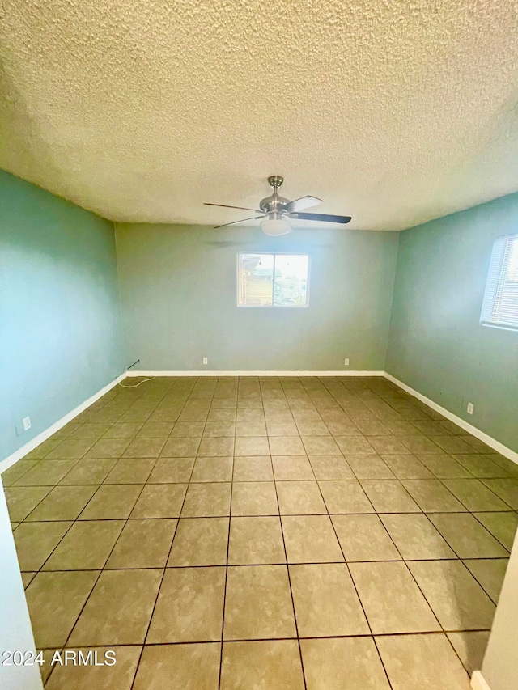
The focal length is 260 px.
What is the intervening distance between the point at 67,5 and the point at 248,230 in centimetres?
319

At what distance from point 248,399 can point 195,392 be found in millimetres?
808

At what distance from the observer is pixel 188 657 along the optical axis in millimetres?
1040

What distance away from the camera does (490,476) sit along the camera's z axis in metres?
2.11

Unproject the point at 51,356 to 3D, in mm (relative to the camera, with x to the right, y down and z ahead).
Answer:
(-2133, 116, 2631)

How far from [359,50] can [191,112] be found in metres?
0.85

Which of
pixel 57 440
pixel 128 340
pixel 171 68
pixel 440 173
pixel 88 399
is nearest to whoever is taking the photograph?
pixel 171 68

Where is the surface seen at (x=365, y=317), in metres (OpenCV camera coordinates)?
(1.81, -0.47, 4.35)

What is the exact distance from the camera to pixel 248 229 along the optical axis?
395 cm

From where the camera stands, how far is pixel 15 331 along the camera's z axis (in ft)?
7.29

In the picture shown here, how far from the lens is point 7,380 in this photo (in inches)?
84.4

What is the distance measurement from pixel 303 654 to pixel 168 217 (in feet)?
13.4

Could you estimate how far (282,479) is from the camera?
2.05m

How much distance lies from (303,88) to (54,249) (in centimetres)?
278

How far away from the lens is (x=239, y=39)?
97 cm

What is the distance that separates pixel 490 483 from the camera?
6.64 feet

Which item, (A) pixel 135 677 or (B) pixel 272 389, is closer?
(A) pixel 135 677

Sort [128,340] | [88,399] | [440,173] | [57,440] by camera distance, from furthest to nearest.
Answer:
[128,340]
[88,399]
[57,440]
[440,173]

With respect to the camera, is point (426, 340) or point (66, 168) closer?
point (66, 168)

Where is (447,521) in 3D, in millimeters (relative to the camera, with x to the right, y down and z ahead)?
(1243, 1161, 1685)

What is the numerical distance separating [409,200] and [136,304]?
3.90 meters

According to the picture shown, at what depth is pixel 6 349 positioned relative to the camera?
84.0 inches
